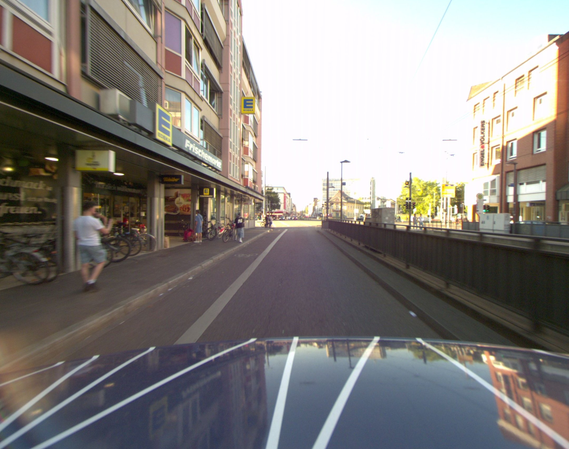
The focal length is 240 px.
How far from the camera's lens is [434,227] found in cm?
2271

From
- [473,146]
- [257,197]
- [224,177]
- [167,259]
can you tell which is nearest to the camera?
[167,259]

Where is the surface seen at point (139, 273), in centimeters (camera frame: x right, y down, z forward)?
(-392, 132, 668)

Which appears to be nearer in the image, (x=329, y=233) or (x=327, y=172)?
(x=329, y=233)

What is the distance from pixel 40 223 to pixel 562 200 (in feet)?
119

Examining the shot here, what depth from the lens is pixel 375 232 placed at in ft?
23.7

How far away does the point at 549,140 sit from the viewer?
65.3 feet

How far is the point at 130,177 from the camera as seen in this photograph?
9.89m

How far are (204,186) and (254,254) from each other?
6020 mm

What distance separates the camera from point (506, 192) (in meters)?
24.5

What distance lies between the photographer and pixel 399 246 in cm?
557

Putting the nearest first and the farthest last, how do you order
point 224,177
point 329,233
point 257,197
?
point 224,177 < point 329,233 < point 257,197

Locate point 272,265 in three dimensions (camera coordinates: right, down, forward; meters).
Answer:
(-0.41, 1.37, 8.07)

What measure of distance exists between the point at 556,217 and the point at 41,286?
106ft

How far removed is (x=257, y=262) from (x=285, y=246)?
146 inches

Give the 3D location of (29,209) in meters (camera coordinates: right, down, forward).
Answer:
(-7.92, -0.48, 7.82)

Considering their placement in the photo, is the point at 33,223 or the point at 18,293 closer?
the point at 18,293

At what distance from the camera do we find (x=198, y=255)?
31.7 ft

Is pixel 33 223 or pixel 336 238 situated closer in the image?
pixel 33 223

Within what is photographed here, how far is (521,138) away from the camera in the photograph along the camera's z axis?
22.5 meters

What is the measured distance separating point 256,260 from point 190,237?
528 centimetres

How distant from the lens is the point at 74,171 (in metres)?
5.74

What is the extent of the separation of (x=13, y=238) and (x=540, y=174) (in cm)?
3424
